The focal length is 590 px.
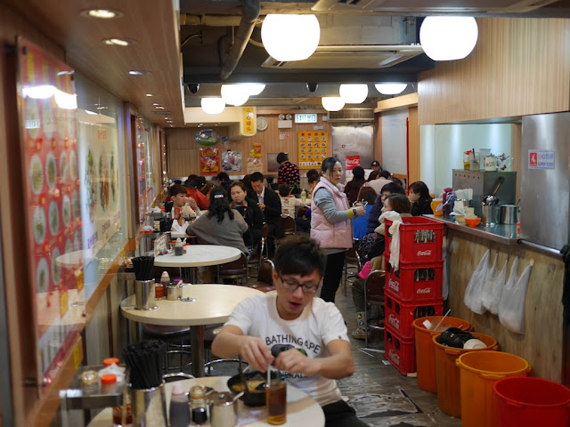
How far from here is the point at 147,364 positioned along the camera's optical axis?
206 cm

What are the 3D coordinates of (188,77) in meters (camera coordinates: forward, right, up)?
(6.48, -1.07, 1.50)

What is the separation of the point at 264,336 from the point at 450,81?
374 centimetres

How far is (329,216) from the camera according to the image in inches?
237

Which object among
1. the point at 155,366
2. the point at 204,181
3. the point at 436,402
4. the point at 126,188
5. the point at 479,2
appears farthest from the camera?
the point at 204,181

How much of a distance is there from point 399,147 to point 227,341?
463 inches

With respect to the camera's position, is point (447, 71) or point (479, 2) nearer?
point (479, 2)

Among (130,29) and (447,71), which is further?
(447,71)

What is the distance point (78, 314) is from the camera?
238cm

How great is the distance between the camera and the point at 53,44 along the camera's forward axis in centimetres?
242

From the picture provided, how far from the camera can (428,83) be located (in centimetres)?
600

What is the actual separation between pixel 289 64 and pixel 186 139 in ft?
33.2

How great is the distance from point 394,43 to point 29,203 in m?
3.79

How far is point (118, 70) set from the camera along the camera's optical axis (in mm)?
3410

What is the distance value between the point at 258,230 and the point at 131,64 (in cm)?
489

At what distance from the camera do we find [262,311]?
262 centimetres

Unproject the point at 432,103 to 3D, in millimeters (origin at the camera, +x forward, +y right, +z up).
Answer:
(5879, 1480, 1104)

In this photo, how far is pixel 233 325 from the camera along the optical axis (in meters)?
2.56

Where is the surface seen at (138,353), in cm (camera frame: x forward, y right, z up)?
(206, -52, -49)

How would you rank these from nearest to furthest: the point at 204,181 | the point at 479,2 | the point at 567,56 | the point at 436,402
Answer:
the point at 479,2, the point at 567,56, the point at 436,402, the point at 204,181

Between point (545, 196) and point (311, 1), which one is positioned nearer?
point (311, 1)

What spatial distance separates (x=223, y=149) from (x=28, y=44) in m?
13.6

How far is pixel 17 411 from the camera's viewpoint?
165 centimetres
